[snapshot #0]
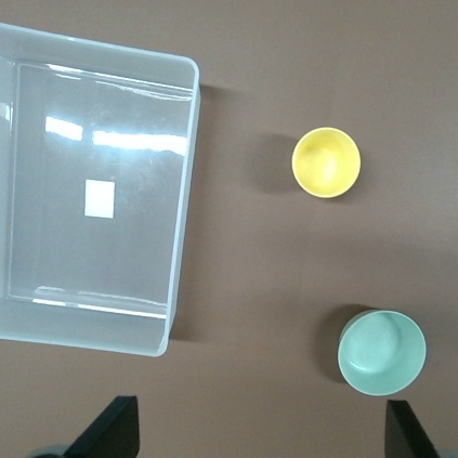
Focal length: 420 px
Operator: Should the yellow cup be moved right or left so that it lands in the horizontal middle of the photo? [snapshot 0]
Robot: left
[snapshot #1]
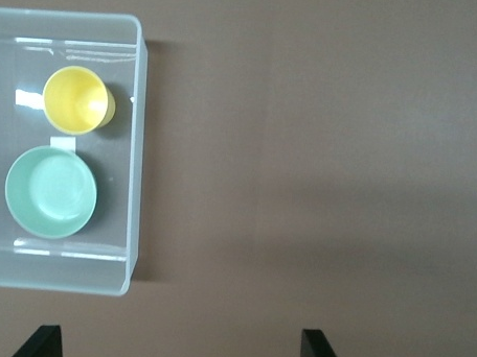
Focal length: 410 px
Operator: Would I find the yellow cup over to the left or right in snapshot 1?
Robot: left
